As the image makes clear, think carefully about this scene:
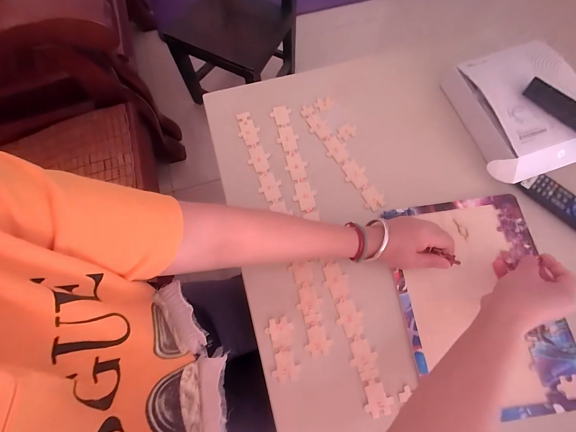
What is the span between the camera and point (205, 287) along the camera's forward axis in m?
0.459

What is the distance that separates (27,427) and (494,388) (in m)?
0.343

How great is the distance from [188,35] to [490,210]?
1176mm

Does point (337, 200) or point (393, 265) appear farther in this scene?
point (337, 200)

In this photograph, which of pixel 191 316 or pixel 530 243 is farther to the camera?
pixel 530 243

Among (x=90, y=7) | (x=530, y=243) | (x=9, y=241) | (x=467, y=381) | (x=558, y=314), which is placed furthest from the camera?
(x=90, y=7)

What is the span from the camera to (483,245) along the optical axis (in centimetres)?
39.1

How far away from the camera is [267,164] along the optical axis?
17.49 inches

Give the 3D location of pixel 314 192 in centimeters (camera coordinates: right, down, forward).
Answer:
(4.5, -3.8, 42.3)

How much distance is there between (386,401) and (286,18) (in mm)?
1085

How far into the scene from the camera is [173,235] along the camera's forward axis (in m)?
0.223

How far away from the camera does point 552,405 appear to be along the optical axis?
322 mm

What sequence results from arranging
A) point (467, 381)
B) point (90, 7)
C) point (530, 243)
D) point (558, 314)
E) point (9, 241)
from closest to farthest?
1. point (9, 241)
2. point (467, 381)
3. point (558, 314)
4. point (530, 243)
5. point (90, 7)

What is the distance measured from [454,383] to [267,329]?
0.735ft

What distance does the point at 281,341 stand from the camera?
1.174 ft

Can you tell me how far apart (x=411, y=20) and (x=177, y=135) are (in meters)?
1.446

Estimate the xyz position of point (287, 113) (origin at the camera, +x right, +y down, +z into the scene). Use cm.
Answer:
(0.0, -18.4, 47.3)

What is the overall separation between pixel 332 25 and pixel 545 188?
136.0cm

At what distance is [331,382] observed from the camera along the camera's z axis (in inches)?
13.50

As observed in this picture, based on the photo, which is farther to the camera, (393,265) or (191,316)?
(393,265)

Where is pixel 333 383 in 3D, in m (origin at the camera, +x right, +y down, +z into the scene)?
(0.061, 0.224, 0.343)

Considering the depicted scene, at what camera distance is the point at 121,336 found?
19.7 centimetres

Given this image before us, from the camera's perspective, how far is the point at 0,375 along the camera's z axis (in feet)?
0.386
